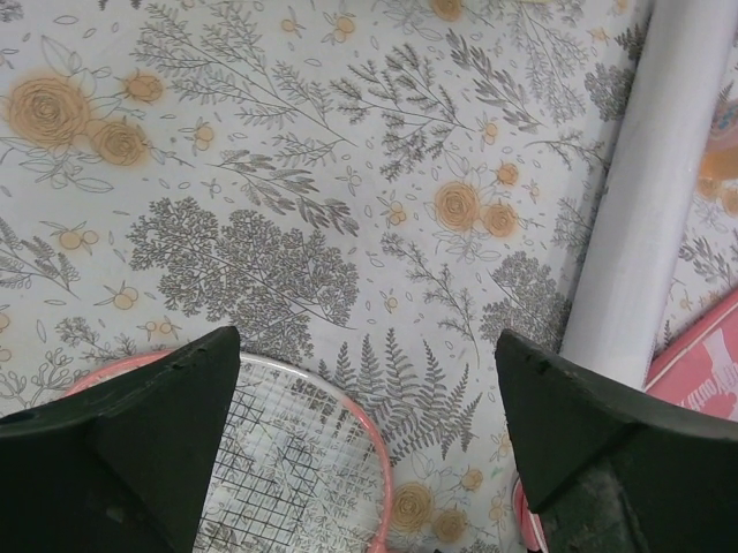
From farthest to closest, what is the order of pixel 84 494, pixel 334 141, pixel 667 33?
pixel 667 33, pixel 334 141, pixel 84 494

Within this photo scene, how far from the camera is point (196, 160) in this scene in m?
0.294

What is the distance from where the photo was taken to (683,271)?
43.7 cm

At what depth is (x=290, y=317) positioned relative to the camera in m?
0.314

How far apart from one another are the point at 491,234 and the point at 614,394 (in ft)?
0.941

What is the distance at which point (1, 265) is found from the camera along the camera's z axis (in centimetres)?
26.1

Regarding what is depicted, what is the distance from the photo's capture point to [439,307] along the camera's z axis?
352mm

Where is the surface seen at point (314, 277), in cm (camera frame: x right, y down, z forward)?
(-4.0, -0.3, 32.0)

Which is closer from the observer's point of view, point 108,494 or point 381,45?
point 108,494

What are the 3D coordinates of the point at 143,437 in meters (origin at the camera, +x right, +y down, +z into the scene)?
(-0.044, 0.030, 0.087)

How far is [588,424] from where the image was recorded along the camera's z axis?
8.6cm

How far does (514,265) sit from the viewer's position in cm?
37.4

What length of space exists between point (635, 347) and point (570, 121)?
200mm

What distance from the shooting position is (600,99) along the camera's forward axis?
1.320ft

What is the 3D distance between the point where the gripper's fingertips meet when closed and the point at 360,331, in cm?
18.3

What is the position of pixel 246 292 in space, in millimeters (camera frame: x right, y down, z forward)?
(-84, 8, 305)

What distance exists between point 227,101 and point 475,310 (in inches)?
9.41

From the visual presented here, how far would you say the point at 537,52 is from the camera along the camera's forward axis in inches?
14.98

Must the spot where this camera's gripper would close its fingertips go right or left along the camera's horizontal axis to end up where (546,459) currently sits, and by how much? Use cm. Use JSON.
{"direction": "right", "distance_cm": 4.3}

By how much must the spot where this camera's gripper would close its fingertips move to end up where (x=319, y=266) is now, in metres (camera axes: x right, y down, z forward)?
(-0.034, -0.029, 0.172)

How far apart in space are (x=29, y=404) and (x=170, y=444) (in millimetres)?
234

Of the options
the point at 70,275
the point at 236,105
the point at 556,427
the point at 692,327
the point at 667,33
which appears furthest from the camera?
the point at 692,327

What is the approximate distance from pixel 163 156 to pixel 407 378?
0.231m

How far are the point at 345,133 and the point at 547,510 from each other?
28.1 centimetres

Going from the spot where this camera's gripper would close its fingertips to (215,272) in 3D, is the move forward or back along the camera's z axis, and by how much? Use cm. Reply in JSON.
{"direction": "forward", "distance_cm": 14.9}

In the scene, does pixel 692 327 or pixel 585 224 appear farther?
pixel 692 327
